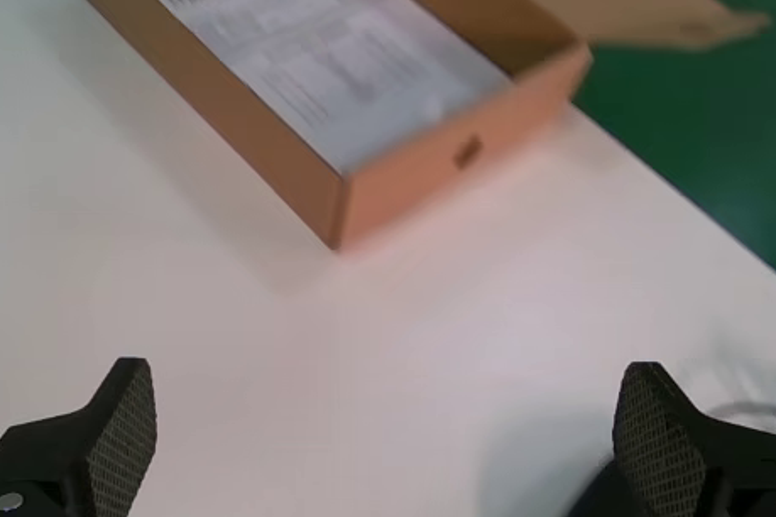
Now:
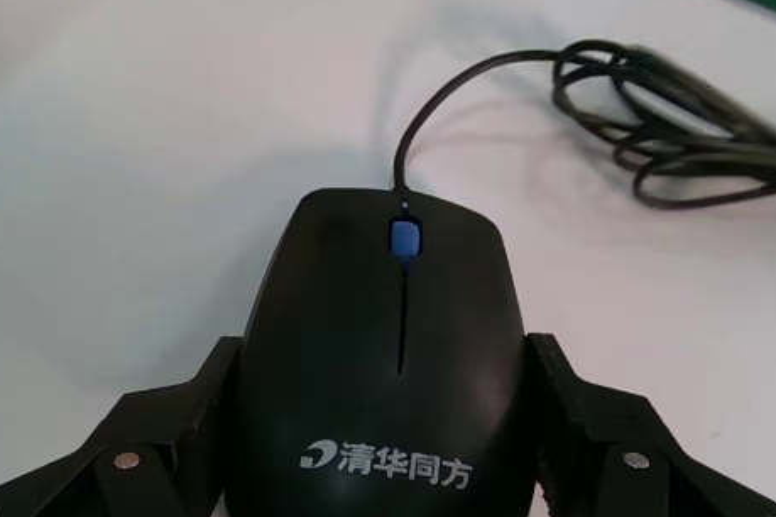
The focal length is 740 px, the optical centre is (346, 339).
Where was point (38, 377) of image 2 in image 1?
[470, 500]
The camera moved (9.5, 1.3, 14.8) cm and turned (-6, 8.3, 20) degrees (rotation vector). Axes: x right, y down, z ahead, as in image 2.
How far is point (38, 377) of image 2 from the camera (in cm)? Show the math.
In image 1: (470, 500)
Lens distortion: small
Corrected for the turn = (470, 500) rotated by (6, -8.3, -20) degrees = (395, 388)
Shift in x = 395 - 38 = 357 px
Pixels from centre = 395 - 346 = 49 px
Depth = (focal length × move right - pixels from centre × move ahead) / shift = (740 × 9.5 - 49 × 14.8) / 357 = (7030 - 725.2) / 357 = 6304.8 / 357 = 17.7 cm
